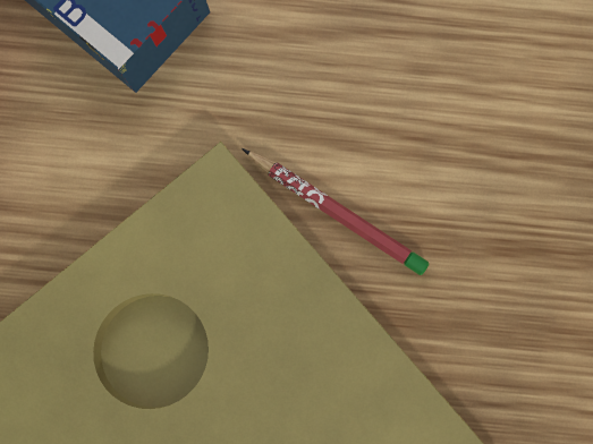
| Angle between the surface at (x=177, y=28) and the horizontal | 90 deg |
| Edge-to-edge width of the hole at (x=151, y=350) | 53 millimeters |
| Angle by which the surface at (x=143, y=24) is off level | 0 deg |
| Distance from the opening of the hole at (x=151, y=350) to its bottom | 10 millimeters |
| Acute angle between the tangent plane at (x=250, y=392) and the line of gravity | 90 deg |
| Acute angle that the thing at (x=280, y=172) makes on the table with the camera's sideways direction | 34 deg |
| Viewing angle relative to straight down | 12 deg |
